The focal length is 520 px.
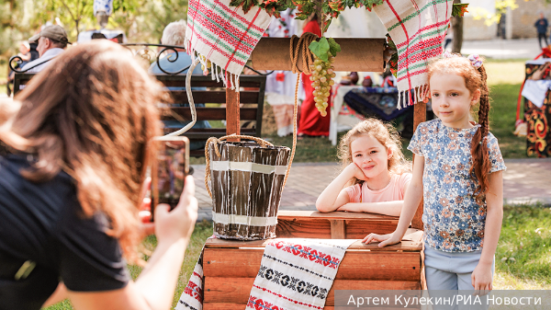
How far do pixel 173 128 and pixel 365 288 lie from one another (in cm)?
263

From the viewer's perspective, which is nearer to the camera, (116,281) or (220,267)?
(116,281)

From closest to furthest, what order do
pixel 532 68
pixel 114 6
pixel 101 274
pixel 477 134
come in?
1. pixel 101 274
2. pixel 477 134
3. pixel 532 68
4. pixel 114 6

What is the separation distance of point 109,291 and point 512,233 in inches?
146

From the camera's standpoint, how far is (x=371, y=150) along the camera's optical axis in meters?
2.80

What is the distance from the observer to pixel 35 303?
1101 millimetres

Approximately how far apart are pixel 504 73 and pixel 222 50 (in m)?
18.2

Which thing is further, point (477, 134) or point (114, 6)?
point (114, 6)

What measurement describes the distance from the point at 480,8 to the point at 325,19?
6786 millimetres

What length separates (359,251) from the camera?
2188mm

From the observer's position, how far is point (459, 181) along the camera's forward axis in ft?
6.93

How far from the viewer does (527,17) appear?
2956cm

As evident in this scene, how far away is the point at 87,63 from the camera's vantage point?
1.08m

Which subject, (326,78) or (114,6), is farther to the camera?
(114,6)

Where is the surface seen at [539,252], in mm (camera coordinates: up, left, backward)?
(-678, -1838, -3619)

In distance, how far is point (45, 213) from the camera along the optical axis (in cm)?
98

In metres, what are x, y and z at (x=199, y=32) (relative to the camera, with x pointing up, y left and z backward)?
(0.55, 0.34, -2.36)

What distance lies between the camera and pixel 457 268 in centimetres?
214

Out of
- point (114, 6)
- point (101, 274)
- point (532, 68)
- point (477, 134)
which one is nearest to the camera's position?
point (101, 274)

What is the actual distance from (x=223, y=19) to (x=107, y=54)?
1280 millimetres

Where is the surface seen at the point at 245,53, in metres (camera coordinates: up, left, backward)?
(0.46, 0.14, -2.39)

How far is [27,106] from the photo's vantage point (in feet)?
3.53

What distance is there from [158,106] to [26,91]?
31cm
